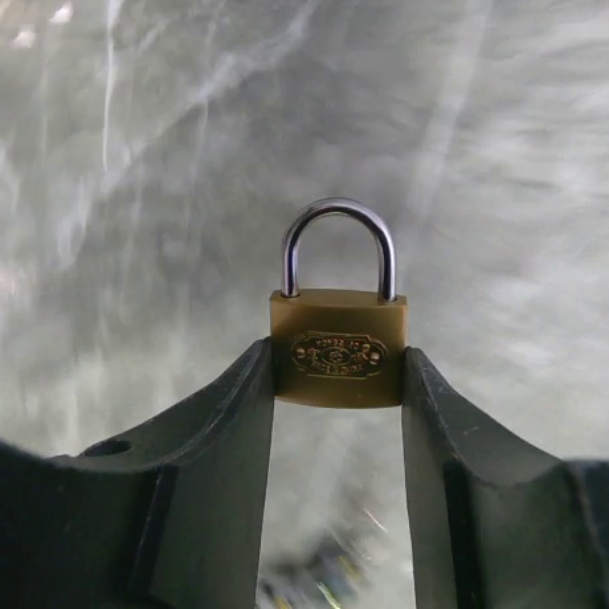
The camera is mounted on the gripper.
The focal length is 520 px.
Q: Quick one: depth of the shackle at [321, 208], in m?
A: 0.131
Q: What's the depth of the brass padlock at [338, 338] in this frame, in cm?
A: 13.7
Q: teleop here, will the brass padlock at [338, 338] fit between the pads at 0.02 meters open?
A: no
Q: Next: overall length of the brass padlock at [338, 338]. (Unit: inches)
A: 2.2
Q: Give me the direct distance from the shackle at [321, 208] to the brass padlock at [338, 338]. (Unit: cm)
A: 3.4
